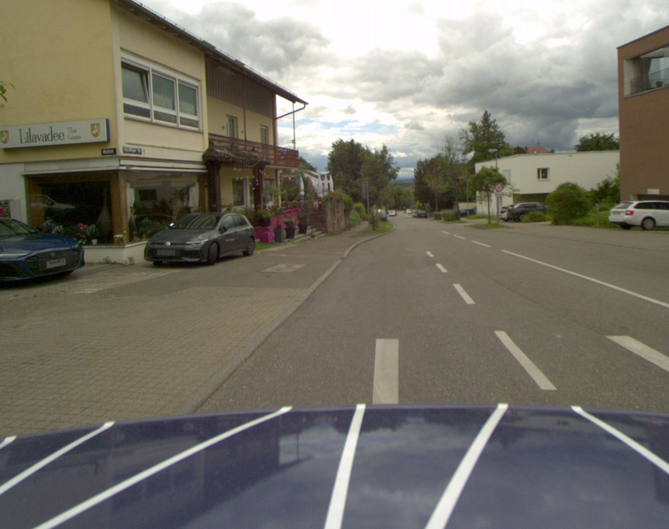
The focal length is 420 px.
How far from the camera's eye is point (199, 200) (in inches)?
613

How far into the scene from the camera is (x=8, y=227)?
33.7 feet

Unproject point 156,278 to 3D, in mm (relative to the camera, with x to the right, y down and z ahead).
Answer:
(-4262, 264, 10641)

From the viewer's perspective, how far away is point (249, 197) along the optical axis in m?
22.0

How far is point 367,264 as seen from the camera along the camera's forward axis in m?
12.5

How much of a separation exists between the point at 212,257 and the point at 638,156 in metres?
26.2

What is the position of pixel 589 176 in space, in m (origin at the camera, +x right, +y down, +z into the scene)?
(30.02, -10.17, 46.40)

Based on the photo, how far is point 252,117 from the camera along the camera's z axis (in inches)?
866

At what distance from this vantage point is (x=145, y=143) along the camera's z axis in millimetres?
12288

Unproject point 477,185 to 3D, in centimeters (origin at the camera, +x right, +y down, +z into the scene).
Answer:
(1060, -584, 2981)

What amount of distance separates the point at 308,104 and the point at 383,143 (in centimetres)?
780

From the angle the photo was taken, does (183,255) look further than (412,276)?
Yes

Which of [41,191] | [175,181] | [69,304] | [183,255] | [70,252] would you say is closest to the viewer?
[69,304]

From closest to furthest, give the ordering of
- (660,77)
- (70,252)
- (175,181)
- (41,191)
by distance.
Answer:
(70,252)
(41,191)
(175,181)
(660,77)

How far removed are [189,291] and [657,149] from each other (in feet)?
88.0

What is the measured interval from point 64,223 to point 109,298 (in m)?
9.35

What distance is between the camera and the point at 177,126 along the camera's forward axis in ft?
45.1

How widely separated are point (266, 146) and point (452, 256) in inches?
457

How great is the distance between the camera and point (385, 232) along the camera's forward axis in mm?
26795

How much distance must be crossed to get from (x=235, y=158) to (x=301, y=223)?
346 inches

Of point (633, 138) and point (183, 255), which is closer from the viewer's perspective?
point (183, 255)

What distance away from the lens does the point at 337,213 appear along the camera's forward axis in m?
30.9

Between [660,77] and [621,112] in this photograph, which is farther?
[621,112]
